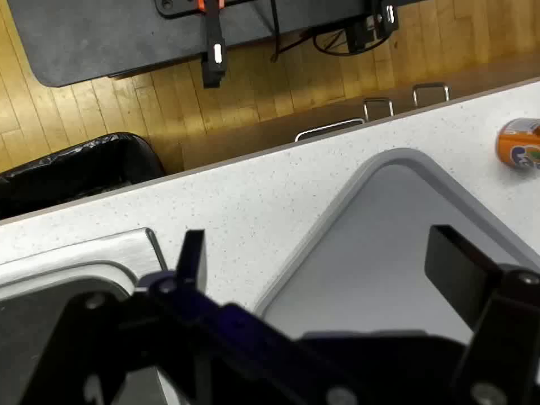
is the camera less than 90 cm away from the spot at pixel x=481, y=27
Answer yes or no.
no
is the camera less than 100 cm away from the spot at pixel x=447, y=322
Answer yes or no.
yes
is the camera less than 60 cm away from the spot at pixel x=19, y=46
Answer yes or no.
no
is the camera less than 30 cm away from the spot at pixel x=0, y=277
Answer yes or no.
no
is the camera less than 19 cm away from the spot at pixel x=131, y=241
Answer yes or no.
no
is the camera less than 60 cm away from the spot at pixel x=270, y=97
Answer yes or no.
no
